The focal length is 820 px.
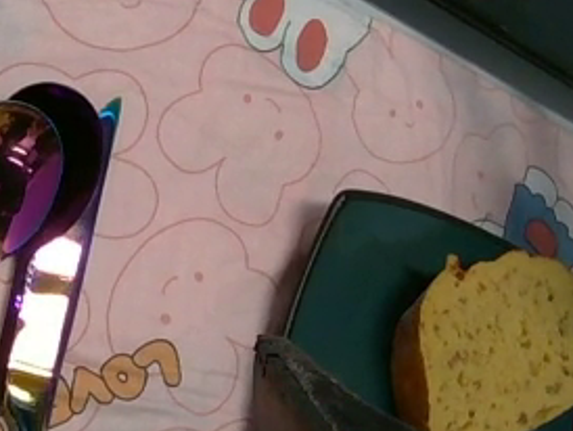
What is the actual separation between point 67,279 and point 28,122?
0.196ft

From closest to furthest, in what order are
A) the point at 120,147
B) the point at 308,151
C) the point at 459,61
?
the point at 120,147, the point at 308,151, the point at 459,61

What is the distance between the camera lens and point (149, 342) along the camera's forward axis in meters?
0.293

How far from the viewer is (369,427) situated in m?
0.100

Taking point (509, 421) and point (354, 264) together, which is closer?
point (354, 264)

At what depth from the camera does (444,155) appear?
0.412 metres

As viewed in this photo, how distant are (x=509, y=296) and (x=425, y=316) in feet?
0.159

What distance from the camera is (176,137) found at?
31.3 cm

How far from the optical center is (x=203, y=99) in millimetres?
324

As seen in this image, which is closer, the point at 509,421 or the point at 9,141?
the point at 9,141

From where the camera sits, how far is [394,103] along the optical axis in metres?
0.393

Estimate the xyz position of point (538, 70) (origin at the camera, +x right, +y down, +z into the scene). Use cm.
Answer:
(13.0, -7.6, 46.9)

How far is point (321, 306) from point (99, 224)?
9.4 centimetres

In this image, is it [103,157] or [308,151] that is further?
[308,151]

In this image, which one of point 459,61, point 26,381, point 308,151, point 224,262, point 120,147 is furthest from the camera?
point 459,61

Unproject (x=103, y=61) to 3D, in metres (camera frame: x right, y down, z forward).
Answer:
(-0.067, -0.056, 0.297)

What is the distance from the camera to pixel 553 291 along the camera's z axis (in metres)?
0.389

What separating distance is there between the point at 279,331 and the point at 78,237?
0.308 feet

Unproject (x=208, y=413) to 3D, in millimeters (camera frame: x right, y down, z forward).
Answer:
(-29, 74, 305)

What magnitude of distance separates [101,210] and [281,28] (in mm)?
118

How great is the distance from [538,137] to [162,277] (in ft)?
0.806

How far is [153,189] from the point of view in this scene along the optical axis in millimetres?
304

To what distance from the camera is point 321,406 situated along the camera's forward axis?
10.7cm
